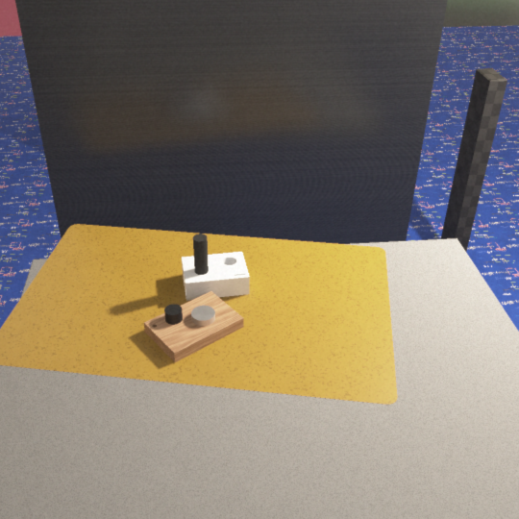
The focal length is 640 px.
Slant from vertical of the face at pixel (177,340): 90°
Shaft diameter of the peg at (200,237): 0.9 inches
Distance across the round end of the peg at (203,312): 1.5 inches
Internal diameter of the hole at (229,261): 1.0 inches
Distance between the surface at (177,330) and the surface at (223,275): 5.5 inches
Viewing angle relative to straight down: 55°
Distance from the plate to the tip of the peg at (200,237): 2.7 inches
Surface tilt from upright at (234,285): 0°
